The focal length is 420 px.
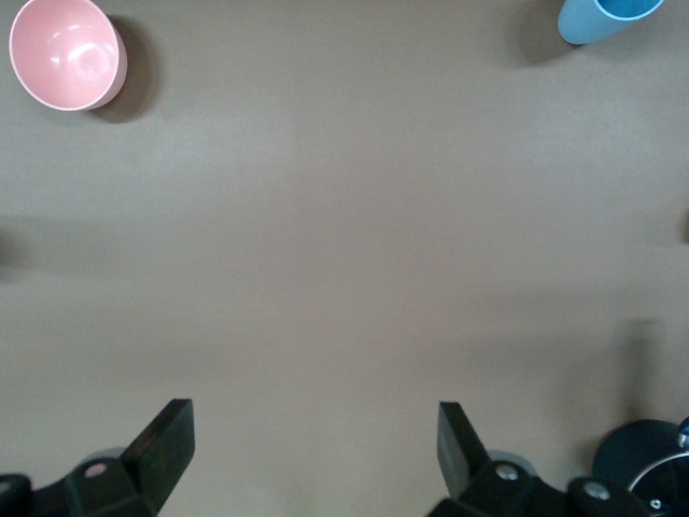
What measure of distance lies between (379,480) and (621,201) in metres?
0.52

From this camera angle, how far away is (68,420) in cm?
63.9

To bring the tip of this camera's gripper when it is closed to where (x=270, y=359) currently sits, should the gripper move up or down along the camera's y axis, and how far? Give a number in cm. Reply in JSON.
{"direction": "down", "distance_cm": 8.3}

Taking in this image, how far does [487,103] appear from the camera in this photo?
528mm

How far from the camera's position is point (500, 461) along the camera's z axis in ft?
0.36

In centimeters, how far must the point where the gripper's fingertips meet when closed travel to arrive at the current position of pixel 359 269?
41.2

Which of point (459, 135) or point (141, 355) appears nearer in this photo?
point (459, 135)

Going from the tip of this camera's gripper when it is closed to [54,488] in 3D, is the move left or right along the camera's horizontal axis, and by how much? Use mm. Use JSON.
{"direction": "left", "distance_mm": 64}

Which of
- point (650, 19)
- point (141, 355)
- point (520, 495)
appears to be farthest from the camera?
point (141, 355)

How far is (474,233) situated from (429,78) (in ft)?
0.68

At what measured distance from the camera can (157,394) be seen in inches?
24.49

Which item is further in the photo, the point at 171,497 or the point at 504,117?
the point at 171,497

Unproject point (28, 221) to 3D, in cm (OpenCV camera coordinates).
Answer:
(-45.6, -5.6, 59.0)

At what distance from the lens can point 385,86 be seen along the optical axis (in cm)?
53.2

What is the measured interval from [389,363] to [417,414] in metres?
0.09

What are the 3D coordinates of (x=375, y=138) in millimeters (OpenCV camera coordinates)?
(36, -159, 543)

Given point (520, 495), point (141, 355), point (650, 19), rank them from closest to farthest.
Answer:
point (520, 495) < point (650, 19) < point (141, 355)

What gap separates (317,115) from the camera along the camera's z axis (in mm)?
543

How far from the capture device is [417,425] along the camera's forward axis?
0.60 m

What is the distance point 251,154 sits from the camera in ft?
1.82

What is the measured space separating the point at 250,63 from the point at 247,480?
0.60 meters

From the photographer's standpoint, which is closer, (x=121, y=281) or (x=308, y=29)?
(x=308, y=29)

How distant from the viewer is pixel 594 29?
45.6 cm

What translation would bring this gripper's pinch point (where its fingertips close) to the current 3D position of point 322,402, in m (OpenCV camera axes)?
(-0.025, 0.148, 0.443)

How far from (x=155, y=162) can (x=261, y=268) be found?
0.20 m

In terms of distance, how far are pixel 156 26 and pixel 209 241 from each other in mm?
288

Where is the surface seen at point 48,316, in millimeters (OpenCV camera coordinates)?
(-443, 83, 613)
